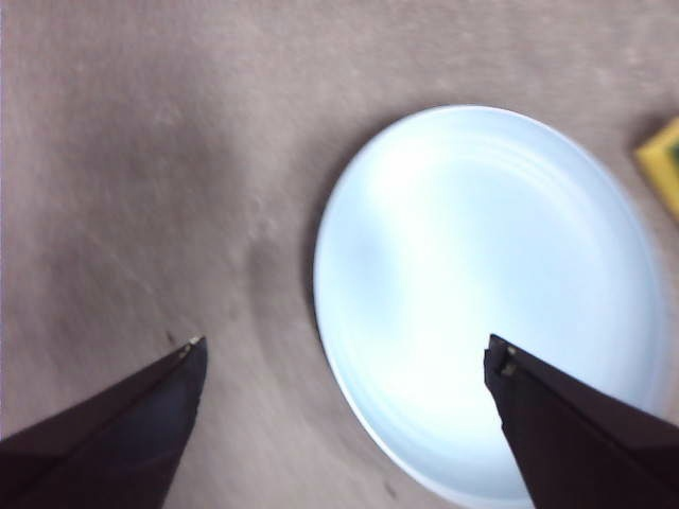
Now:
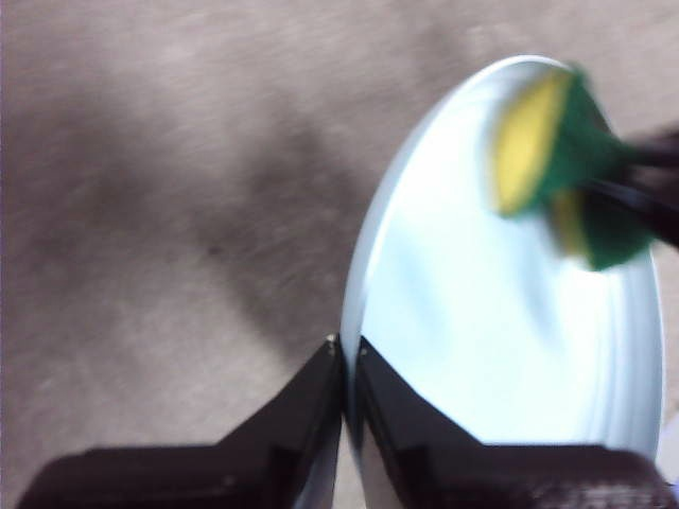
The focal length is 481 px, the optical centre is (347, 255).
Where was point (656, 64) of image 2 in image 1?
out of view
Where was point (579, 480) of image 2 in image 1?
on the gripper
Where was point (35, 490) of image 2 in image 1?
on the gripper
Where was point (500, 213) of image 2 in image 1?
out of view
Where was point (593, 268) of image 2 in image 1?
out of view
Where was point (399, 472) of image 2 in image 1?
on the gripper
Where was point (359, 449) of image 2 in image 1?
on the gripper
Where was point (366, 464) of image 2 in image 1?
on the gripper
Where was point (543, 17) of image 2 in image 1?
out of view
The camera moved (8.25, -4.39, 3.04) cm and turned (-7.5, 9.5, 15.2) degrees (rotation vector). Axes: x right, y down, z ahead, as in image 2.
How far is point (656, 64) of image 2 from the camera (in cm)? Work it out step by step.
Match in image 1: out of view, so can't triangulate
Depth ≈ 41.6 cm
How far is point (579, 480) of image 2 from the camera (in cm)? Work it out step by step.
Match in image 1: it moves with the camera, so can't triangulate
Depth ≈ 5.3 cm
